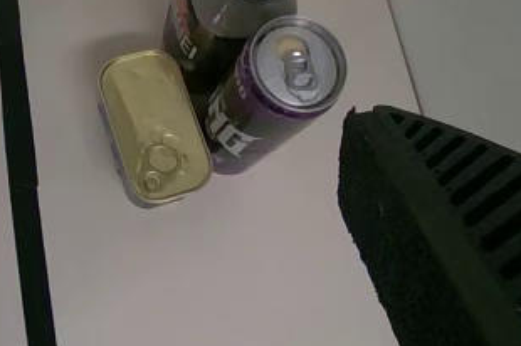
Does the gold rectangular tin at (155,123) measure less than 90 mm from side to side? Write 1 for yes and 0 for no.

1

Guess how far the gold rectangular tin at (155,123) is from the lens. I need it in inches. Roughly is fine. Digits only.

17

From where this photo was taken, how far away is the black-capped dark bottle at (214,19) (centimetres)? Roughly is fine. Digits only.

38

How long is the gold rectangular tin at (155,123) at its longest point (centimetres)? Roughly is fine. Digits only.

10

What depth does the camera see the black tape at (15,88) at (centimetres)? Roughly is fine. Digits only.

48

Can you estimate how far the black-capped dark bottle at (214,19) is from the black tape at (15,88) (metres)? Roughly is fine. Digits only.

0.17

